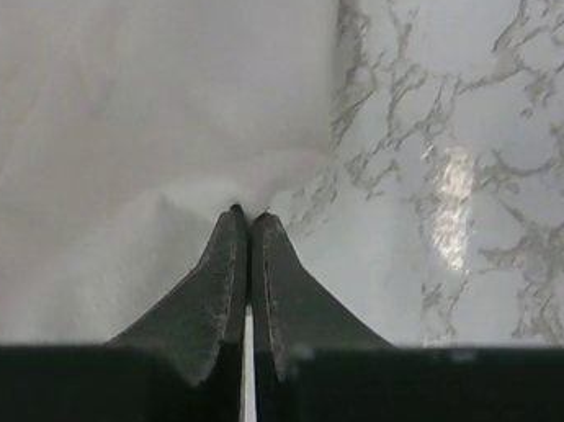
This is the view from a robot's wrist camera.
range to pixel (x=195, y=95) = 24 centimetres.
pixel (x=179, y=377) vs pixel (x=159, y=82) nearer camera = Pixel (x=179, y=377).
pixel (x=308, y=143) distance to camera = 25 centimetres.
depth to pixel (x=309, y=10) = 24 centimetres.
